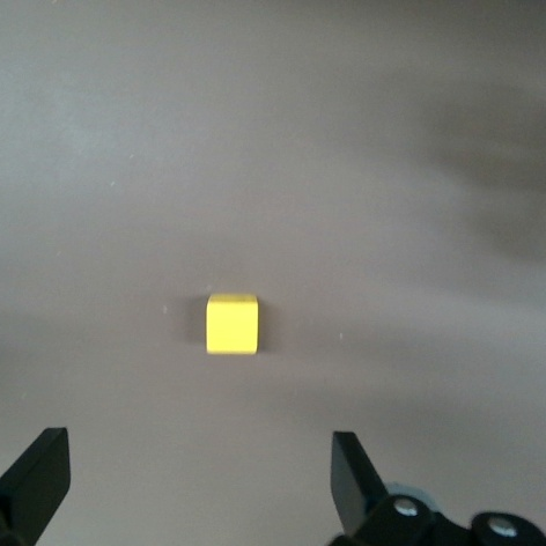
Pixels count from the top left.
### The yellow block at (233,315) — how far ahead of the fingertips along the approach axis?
26.9cm.

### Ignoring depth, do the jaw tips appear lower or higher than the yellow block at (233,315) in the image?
Lower.

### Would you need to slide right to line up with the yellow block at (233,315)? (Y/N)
Y

